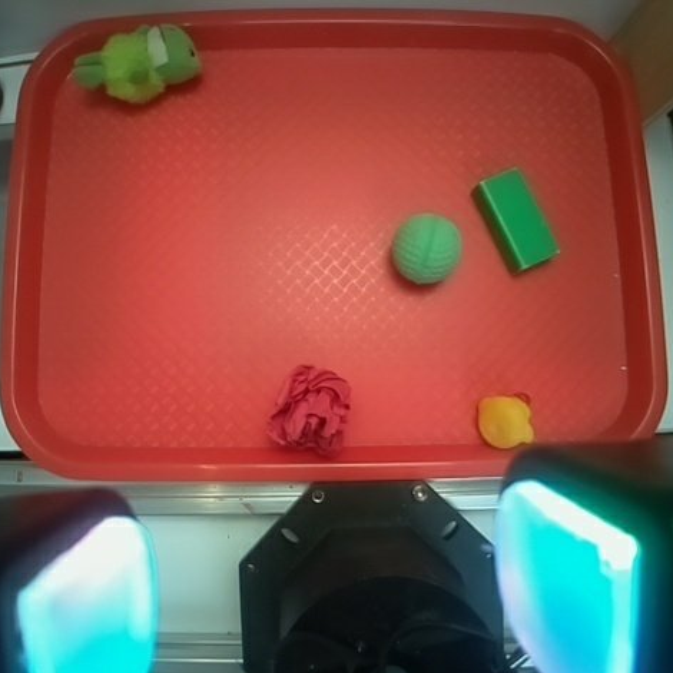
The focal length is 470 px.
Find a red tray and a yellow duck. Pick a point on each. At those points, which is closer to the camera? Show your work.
Red tray: at (325, 85), depth ≈ 31.7 cm
Yellow duck: at (506, 418), depth ≈ 28.5 cm
Comparison: 28.5 < 31.7
Closer: yellow duck
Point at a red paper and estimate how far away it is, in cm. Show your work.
Location: (311, 410)
Edge pixels: (301, 449), (320, 368)
Size in pixels = √((320 − 301)² + (449 − 368)²) = 83 px
Physical size ≈ 5.0 cm
Depth = focal length × physical size ÷ size in pixels = 470 × 5.0 ÷ 83 = 28.3 cm
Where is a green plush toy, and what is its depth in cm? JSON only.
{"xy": [138, 62], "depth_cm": 29.3}
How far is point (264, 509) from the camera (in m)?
0.293
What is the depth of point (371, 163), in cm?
31.2
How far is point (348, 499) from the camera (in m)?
0.272
